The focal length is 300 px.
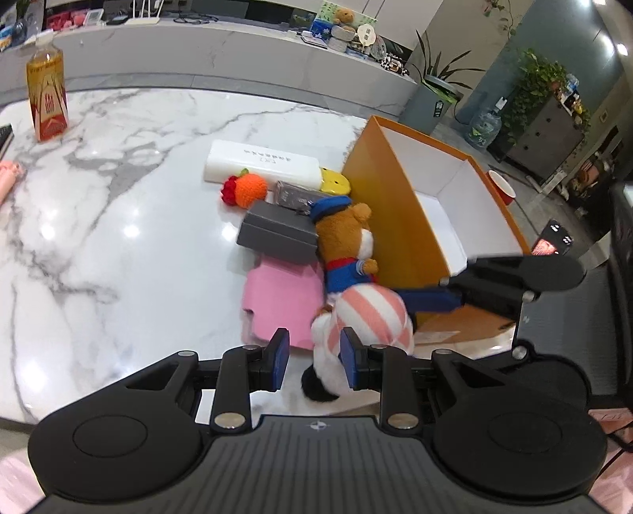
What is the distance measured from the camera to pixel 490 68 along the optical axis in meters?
1.772

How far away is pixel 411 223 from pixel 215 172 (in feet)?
0.778

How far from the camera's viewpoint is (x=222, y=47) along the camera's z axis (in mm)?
1218

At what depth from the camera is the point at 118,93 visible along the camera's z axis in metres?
0.393

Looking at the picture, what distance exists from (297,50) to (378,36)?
62.5 cm

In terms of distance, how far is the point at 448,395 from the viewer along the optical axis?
0.231ft

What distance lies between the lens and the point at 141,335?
0.721ft

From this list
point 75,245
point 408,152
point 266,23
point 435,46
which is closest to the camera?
point 75,245

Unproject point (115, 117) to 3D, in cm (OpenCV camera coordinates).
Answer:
(-33.9, -23.6, 35.6)

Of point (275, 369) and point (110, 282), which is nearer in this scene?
point (275, 369)

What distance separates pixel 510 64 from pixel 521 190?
118.5cm

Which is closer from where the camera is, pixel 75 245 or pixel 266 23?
pixel 75 245

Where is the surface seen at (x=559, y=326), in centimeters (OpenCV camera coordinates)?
(9.9, 2.7, 9.0)

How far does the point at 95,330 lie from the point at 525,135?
3.088 metres

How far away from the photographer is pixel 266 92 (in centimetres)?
140.8

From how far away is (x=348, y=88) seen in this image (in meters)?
1.618

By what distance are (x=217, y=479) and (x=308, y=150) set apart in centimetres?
48.1

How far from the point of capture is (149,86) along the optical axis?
112.4 centimetres

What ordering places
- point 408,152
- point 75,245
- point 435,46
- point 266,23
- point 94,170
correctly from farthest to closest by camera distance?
point 435,46
point 266,23
point 408,152
point 94,170
point 75,245

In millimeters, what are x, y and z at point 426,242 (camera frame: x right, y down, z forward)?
(95, -16, 255)

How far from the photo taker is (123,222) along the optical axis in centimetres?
27.1

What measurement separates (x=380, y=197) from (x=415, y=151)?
0.539 ft

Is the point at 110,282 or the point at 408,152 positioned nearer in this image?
the point at 110,282
